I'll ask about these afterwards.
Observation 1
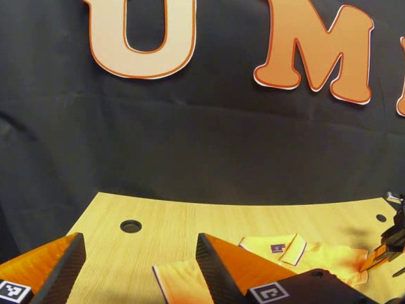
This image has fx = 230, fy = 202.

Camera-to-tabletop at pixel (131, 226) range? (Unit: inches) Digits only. 20.6
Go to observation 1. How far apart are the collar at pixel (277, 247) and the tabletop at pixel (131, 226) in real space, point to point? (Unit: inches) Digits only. 14.9
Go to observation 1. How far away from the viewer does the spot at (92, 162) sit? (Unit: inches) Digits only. 23.8
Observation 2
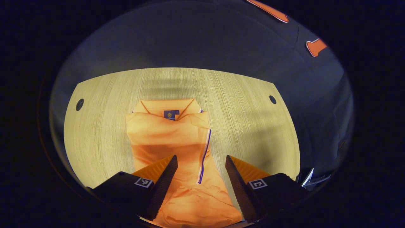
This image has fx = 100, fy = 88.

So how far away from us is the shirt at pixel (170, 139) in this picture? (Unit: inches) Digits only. 8.7
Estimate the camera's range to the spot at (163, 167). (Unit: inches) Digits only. 4.1
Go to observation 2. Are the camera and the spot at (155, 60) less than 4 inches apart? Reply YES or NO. NO
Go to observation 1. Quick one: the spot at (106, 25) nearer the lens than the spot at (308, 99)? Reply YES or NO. YES
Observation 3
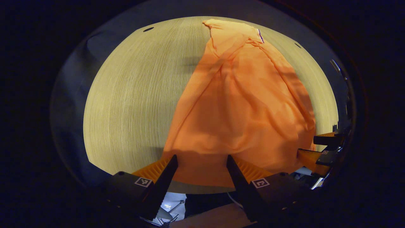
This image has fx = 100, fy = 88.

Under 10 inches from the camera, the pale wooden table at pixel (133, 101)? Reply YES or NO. YES
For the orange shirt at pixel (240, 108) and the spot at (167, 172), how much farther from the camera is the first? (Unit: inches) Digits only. 2.0
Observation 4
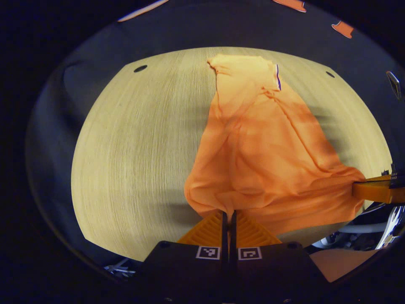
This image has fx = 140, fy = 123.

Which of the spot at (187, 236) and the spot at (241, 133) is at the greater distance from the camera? spot at (241, 133)
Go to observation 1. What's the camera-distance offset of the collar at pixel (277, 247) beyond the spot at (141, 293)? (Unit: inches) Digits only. 6.4
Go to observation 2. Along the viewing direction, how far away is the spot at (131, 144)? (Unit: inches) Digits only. 7.6
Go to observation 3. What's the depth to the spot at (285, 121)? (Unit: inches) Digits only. 5.5
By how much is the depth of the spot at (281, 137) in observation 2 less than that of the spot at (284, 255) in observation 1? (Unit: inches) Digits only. 4.8
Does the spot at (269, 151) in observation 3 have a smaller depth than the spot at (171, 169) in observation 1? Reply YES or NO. YES
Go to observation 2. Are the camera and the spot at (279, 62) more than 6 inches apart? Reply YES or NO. YES
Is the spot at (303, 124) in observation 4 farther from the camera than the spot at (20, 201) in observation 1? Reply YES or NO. NO
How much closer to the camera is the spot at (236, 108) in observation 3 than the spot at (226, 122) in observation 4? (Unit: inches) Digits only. 3.2
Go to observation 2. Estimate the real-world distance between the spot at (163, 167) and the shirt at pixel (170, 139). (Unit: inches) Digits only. 4.7
